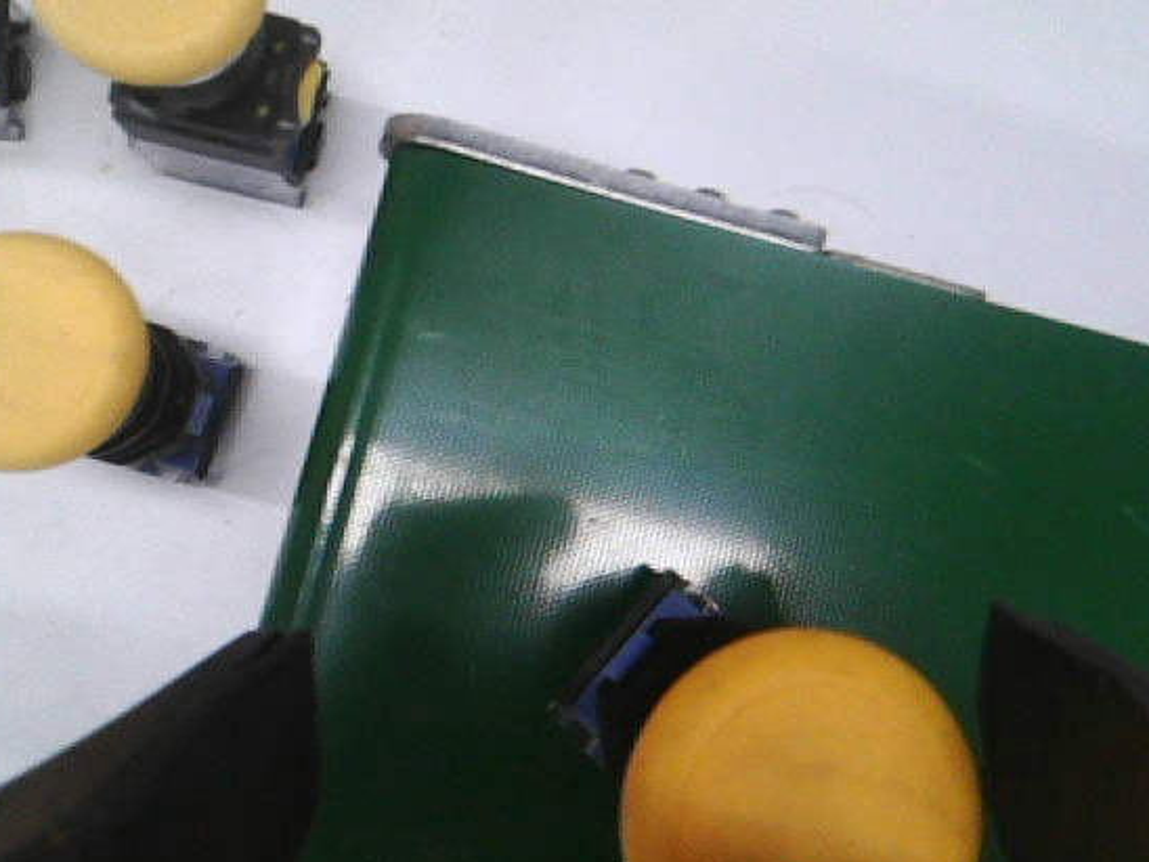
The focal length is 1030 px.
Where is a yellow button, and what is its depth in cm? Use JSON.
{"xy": [61, 330], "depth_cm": 16.4}
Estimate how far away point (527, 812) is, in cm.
17.4
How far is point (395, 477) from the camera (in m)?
0.175
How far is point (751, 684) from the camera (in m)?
0.108
